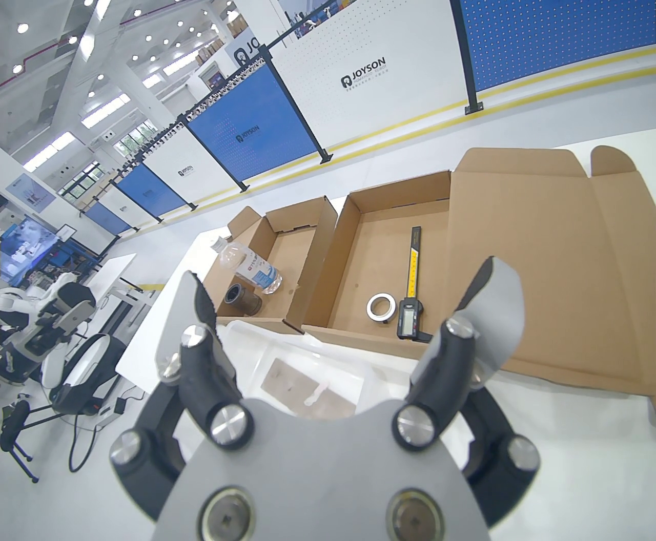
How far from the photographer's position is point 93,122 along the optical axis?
4.976m

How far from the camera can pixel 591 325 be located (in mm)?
242

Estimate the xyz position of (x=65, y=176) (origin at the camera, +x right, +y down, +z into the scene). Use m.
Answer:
(-5.805, -1.836, 5.001)

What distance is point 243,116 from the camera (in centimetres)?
267.6

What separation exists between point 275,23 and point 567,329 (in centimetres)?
401.7

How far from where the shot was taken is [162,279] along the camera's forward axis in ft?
10.651

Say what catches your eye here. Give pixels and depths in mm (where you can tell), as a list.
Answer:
- ring [383,306]
- caliper [412,276]: 416 mm

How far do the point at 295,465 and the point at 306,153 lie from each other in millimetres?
3119

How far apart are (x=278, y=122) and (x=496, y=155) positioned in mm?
2700

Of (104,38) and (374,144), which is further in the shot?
(104,38)

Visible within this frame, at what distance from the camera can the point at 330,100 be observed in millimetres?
2289

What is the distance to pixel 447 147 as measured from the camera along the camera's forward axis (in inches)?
73.10

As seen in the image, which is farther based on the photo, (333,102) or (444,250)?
(333,102)

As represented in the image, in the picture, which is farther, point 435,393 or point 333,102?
point 333,102

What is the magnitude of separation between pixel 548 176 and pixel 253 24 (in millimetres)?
3989

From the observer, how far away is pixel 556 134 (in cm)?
139.6

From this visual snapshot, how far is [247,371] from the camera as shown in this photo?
1.621ft

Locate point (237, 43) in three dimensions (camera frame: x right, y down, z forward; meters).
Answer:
(-1.254, -3.025, 3.265)
